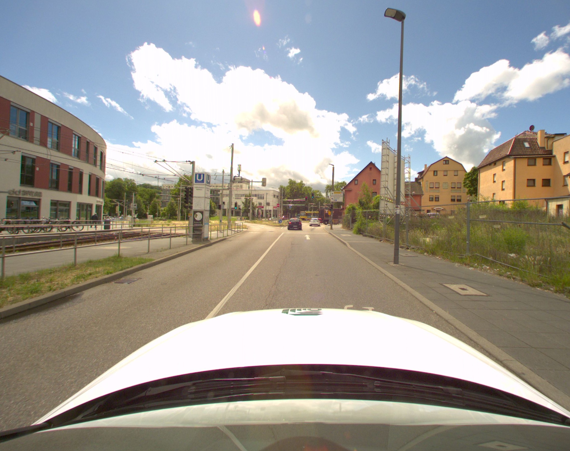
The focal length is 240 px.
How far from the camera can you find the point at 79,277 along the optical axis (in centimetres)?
583

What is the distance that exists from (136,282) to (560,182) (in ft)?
166

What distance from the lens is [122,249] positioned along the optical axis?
1015 centimetres

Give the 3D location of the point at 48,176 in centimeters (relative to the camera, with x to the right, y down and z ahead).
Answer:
(-2331, -479, 2545)

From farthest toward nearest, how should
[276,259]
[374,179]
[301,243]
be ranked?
1. [374,179]
2. [301,243]
3. [276,259]

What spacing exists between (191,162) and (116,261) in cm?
1394

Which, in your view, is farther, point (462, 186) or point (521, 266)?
point (462, 186)

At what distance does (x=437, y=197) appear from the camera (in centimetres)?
5742

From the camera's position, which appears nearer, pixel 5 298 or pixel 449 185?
pixel 5 298

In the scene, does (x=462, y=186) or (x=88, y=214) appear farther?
(x=462, y=186)

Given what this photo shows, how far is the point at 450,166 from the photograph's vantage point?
56.0m

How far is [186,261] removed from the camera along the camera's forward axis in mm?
8657

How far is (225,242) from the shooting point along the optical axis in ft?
48.1

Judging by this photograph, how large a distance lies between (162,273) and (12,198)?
2551 cm

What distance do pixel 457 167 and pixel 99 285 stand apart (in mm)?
69061

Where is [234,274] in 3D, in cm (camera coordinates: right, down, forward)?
(-132, 130, 675)

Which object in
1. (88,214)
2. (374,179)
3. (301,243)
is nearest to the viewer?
(301,243)

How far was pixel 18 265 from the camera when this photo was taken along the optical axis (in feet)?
22.1

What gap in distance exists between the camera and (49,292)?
489cm

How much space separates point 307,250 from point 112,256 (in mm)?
7166

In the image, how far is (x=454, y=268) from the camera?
6945 mm

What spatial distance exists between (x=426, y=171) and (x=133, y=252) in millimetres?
64361

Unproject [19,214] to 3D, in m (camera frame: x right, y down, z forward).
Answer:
(-23.38, -1.05, 23.06)
